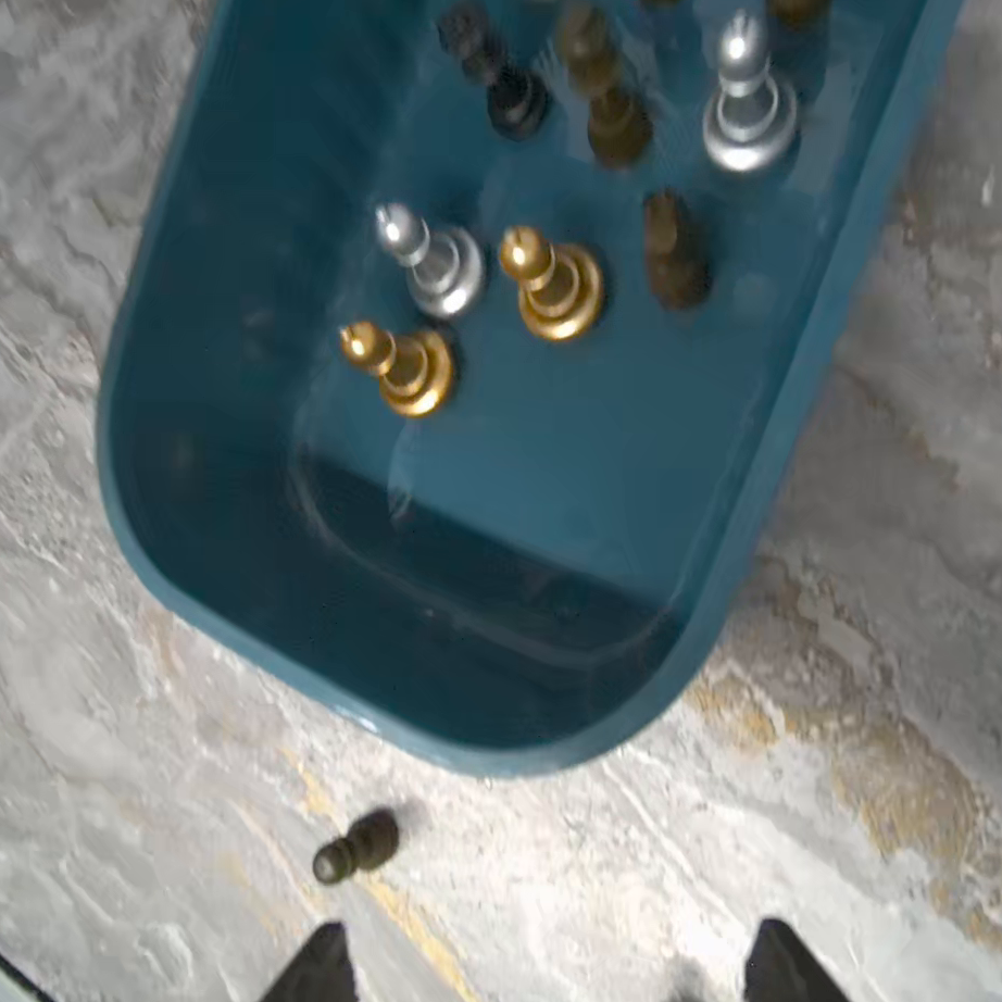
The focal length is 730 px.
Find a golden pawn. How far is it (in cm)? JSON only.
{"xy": [555, 276], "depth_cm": 19.8}
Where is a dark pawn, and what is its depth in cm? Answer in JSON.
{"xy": [518, 99], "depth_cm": 21.1}
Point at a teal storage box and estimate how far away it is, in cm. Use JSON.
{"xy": [475, 571], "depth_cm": 21.8}
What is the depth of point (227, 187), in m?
0.196
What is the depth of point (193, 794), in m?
0.247
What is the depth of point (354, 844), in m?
0.209
